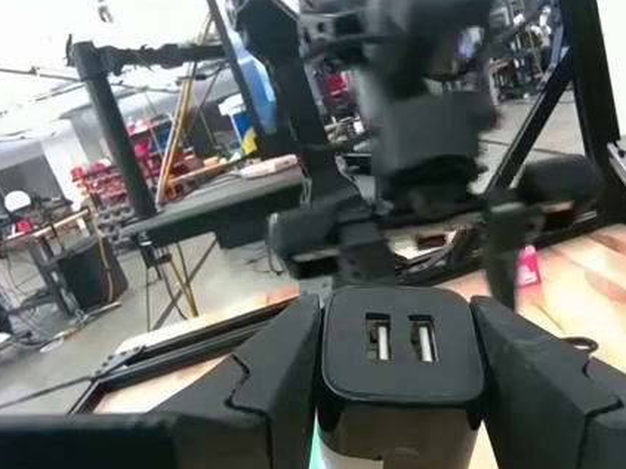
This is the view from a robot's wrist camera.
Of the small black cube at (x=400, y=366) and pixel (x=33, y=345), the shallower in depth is the small black cube at (x=400, y=366).
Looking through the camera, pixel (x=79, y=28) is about 3.51 m away.
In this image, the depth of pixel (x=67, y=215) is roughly 3.60 m.
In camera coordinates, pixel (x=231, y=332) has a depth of 0.69 m.
